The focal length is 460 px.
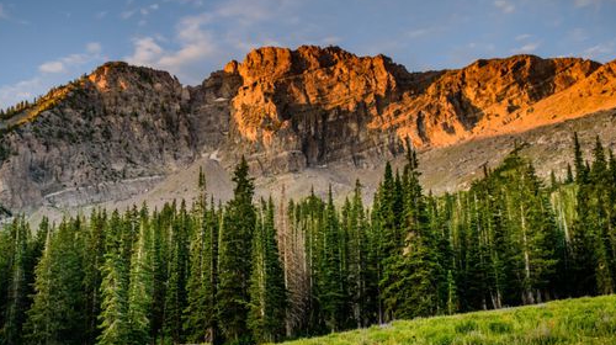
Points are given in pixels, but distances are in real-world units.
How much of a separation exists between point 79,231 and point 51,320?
25582 millimetres

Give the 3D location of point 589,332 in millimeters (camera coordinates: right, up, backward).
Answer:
(5659, -3237, -9772)

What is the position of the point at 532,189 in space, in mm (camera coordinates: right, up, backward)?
(28334, -2196, -61147)

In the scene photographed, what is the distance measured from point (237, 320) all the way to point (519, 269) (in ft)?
99.8

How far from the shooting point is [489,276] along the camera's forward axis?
174 ft

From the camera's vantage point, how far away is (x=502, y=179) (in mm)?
76997

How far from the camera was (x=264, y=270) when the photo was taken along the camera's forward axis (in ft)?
144

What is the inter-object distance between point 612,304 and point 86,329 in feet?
186

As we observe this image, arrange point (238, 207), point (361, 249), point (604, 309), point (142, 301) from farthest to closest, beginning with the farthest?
point (361, 249) → point (238, 207) → point (142, 301) → point (604, 309)

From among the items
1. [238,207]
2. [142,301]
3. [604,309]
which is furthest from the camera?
[238,207]

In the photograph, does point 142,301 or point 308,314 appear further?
point 308,314

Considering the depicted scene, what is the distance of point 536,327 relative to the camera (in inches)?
453

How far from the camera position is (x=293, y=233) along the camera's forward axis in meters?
65.2

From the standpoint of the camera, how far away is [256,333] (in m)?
42.8

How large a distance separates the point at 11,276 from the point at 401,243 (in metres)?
56.9

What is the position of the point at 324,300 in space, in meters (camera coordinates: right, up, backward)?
(1.95, -15.57, -56.32)

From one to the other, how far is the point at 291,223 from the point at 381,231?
54.3 ft

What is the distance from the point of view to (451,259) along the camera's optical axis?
52176mm

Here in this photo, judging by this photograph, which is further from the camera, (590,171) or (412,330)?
(590,171)

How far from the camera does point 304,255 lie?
64989 millimetres

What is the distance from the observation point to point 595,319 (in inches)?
450

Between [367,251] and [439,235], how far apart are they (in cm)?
1103

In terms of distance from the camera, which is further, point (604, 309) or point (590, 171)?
point (590, 171)
